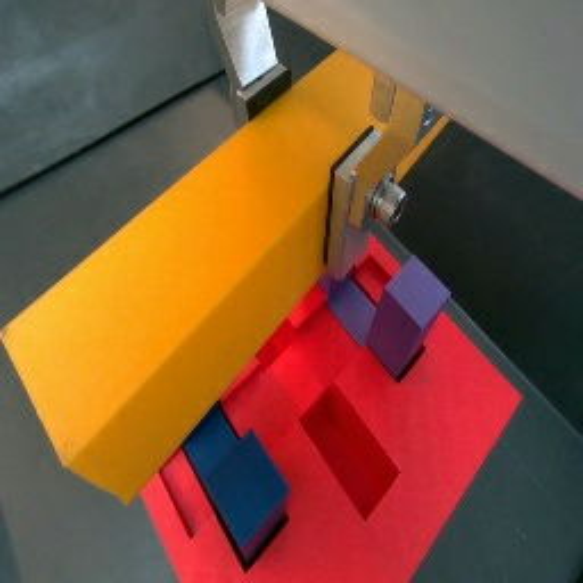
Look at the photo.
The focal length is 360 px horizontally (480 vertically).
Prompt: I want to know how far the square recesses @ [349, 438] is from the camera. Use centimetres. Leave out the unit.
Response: 27.1

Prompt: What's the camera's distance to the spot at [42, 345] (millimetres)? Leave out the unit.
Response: 84

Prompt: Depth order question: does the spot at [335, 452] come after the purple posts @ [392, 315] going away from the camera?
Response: Yes.

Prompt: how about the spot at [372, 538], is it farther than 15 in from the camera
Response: No.

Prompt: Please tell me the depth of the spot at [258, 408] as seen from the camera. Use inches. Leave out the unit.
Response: 9.9

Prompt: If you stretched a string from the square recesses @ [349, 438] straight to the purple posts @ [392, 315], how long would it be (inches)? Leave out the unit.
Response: 3.5

